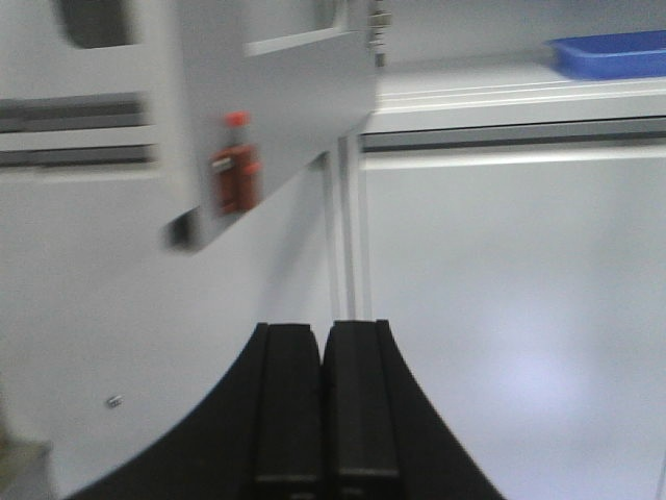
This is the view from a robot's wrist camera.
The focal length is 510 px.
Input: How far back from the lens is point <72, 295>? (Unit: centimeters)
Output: 77.9cm
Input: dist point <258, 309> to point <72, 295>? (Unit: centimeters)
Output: 29.3cm
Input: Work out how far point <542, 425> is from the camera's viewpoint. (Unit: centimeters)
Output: 77.6cm
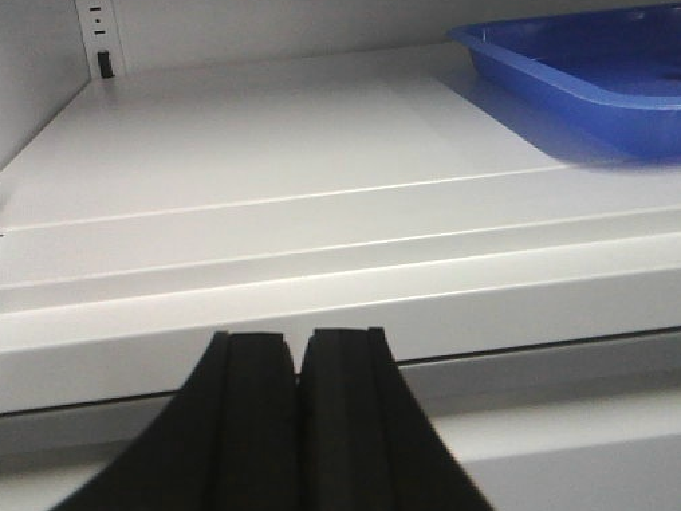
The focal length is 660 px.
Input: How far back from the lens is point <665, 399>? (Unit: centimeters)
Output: 26.6cm
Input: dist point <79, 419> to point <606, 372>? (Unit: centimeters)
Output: 18.7cm
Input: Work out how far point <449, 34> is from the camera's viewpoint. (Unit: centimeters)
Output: 47.3cm
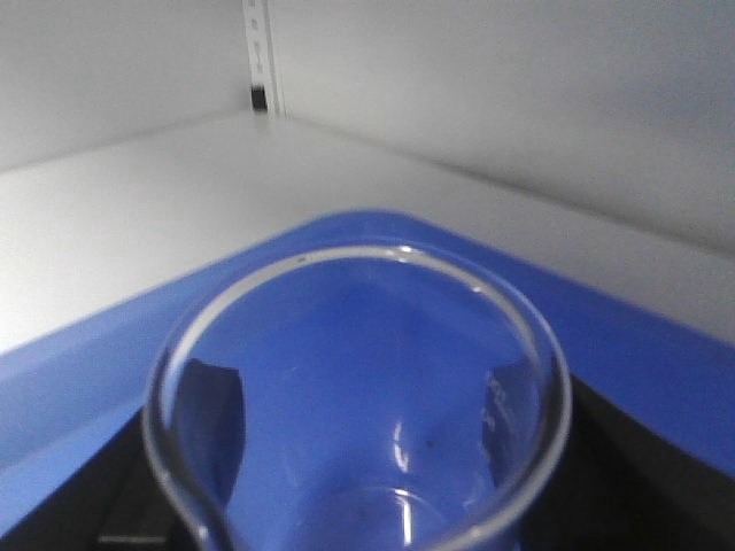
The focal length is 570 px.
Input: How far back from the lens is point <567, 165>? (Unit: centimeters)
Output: 36.4cm
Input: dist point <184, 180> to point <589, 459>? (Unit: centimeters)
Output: 44.0cm
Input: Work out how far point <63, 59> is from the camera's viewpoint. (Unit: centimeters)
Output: 46.6cm
